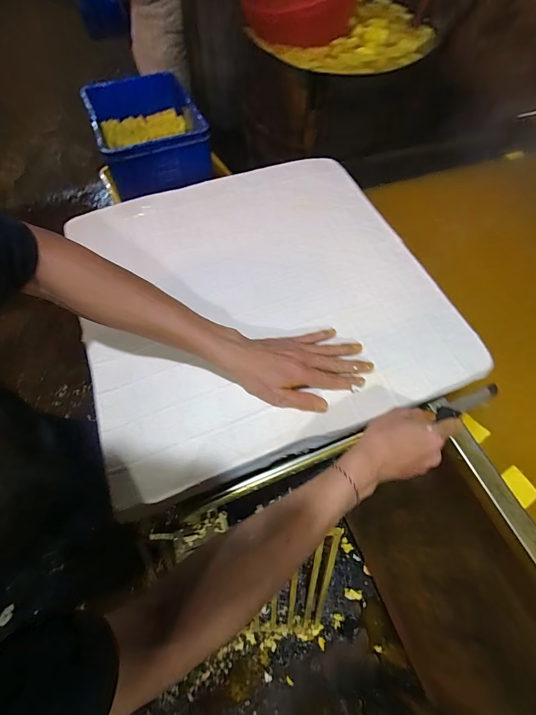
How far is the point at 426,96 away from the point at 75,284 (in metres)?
0.95

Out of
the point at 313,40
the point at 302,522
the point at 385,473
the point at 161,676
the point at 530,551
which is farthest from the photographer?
the point at 313,40

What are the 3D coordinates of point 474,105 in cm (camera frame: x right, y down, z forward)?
(51.2, -62.3, 82.7)

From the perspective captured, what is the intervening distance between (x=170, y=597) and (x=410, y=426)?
0.910ft

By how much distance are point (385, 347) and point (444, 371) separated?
3.14 inches

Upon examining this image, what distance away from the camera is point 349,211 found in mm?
587

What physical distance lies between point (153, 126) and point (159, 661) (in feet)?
5.36

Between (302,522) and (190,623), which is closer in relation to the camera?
(190,623)

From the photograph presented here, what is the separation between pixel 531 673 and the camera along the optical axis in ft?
1.67

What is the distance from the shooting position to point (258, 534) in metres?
0.31

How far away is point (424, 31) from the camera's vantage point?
892 millimetres

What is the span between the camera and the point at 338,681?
102.5 cm

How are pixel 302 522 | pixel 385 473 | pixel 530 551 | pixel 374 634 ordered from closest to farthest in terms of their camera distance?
pixel 302 522
pixel 385 473
pixel 530 551
pixel 374 634

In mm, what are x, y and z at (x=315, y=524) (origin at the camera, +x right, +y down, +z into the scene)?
(44, 155, 309)

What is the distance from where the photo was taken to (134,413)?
42.4 cm

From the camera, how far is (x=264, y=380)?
0.40 m

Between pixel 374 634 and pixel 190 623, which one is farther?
pixel 374 634

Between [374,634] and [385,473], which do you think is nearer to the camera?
[385,473]

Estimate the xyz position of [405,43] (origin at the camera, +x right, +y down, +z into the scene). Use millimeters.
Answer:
(356, -810, 863)

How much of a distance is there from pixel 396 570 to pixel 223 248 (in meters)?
0.90

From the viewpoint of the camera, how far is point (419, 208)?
75.1cm

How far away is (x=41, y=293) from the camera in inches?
13.70

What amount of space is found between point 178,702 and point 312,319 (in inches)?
49.81
